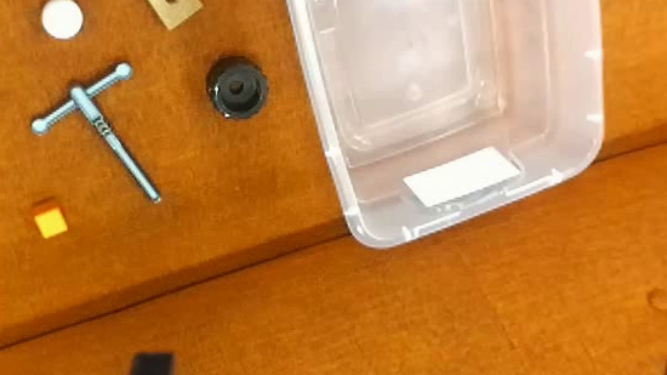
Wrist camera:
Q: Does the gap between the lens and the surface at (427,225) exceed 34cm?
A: yes
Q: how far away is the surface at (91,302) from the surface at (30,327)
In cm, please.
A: 7.0
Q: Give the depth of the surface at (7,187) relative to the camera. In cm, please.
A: 86.9
